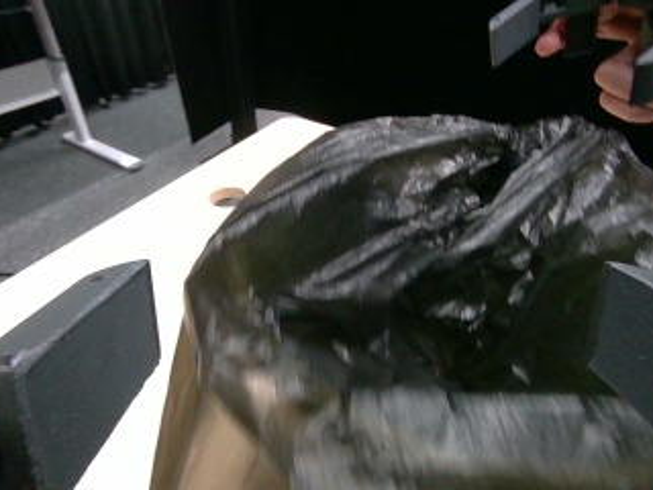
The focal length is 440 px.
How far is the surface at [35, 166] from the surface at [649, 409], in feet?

7.5

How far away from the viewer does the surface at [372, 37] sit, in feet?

4.5

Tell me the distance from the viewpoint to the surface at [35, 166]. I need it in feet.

6.3

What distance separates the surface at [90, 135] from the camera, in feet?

7.0

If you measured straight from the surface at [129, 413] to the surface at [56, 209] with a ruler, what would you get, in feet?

5.3

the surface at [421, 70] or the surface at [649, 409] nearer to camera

surface at [649, 409]

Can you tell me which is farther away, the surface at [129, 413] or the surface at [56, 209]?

surface at [56, 209]

